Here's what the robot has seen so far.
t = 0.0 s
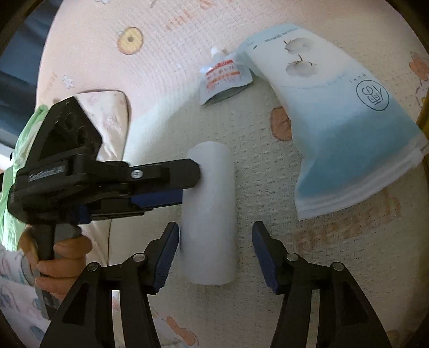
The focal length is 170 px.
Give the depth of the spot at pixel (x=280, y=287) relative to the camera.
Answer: roughly 60 millimetres
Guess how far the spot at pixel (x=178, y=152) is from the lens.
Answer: roughly 214 millimetres
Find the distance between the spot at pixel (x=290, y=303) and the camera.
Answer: roughly 44 millimetres
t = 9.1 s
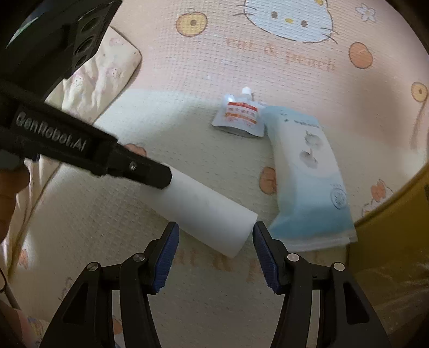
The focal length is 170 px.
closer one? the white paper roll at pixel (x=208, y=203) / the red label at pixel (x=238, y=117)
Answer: the white paper roll
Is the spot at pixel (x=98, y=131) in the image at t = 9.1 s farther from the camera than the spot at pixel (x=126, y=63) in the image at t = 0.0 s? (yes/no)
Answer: no
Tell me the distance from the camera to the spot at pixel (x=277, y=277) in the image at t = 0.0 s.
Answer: roughly 65 millimetres
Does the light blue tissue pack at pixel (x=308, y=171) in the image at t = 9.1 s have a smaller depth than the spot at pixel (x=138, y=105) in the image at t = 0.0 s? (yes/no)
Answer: yes
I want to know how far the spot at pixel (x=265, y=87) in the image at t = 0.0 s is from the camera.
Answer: roughly 153 millimetres
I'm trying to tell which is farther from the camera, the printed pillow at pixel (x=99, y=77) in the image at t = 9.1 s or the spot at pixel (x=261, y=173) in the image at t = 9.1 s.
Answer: the printed pillow at pixel (x=99, y=77) in the image at t = 9.1 s
